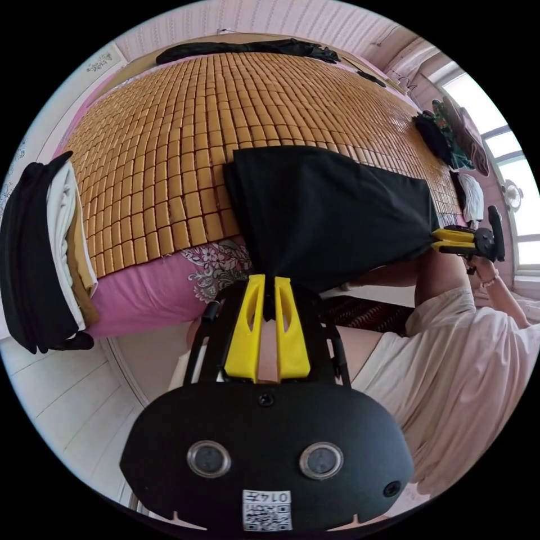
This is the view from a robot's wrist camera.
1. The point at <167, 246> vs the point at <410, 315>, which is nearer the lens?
point at <167, 246>
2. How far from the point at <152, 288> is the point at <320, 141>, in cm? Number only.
49.1
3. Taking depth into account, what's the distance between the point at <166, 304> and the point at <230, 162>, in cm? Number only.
29.8
